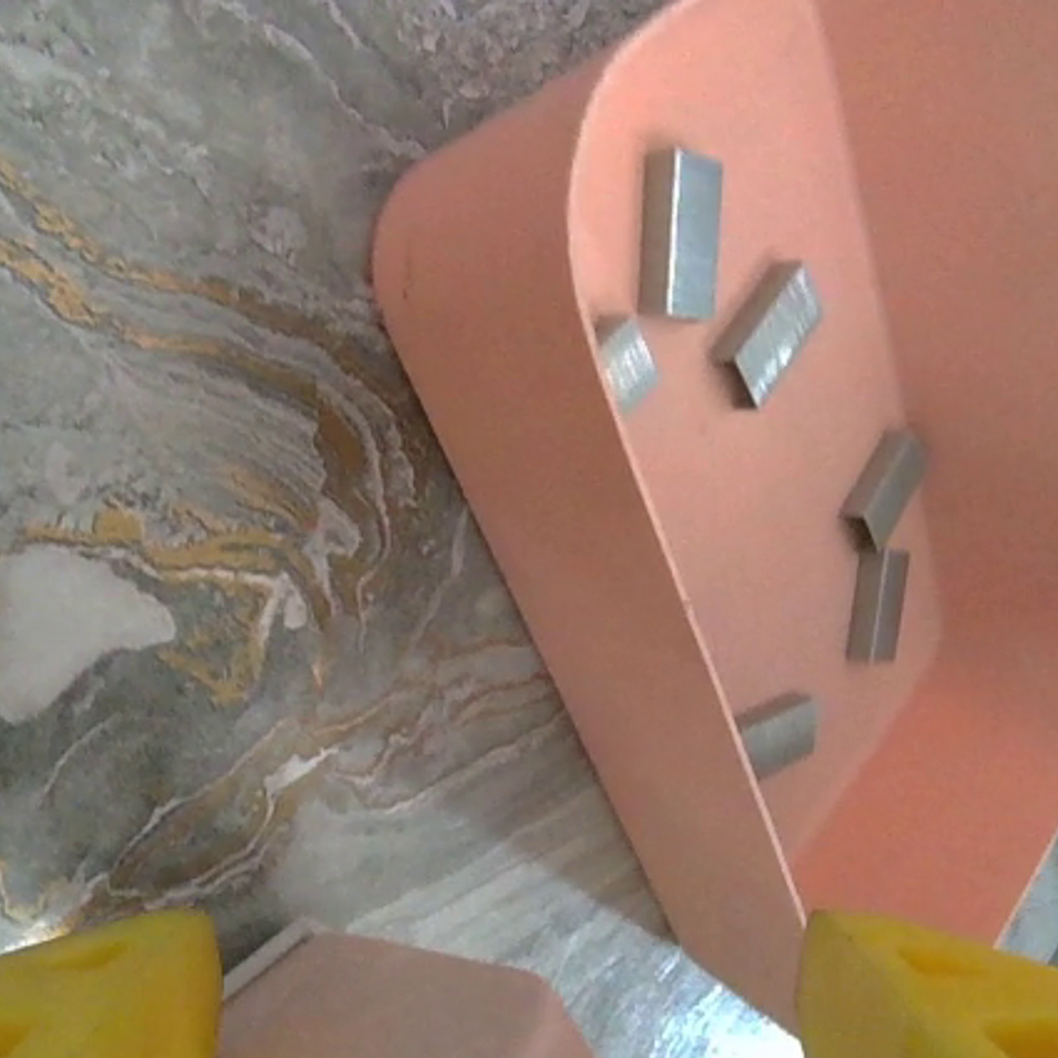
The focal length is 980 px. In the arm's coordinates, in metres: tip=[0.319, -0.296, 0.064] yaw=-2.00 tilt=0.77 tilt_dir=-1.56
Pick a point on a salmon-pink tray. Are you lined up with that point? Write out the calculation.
Salmon-pink tray: at (509, 424)
Spot straight below the gripper: (263, 821)
Error right in the picture ≈ 0.023 m
Error up in the picture ≈ 0.052 m
Picture right, in the arm's axes = (cos(yaw), sin(yaw)) = (cos(-2.00), sin(-2.00)) = (-0.416, -0.909)
Picture up, in the arm's axes = (-sin(yaw), cos(yaw)) = (0.909, -0.416)
Move = error right × picture right + error up × picture up = 0.023 × (-0.416, -0.909) + 0.052 × (0.909, -0.416) = (0.038, -0.043) m
Goal = tip + move = (0.319, -0.296) + (0.038, -0.043) = (0.357, -0.339) m
Distance to move = √(0.038² + (-0.043)²) = 0.057 m
Lined up (within 0.02 m)? 0.057 ≥ 0.02, so no
